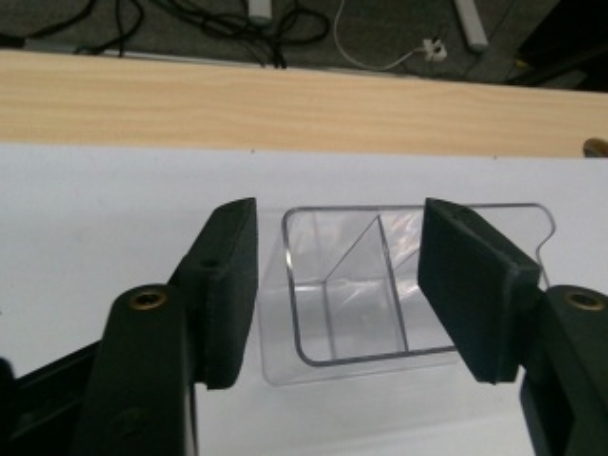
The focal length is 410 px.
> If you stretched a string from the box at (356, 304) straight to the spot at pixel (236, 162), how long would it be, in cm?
12.7
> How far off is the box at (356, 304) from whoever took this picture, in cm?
26.3
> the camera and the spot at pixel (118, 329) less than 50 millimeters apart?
Nope
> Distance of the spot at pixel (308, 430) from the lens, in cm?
22.7
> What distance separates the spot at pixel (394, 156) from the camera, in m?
0.316
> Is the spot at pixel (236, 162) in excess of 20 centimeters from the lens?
Yep
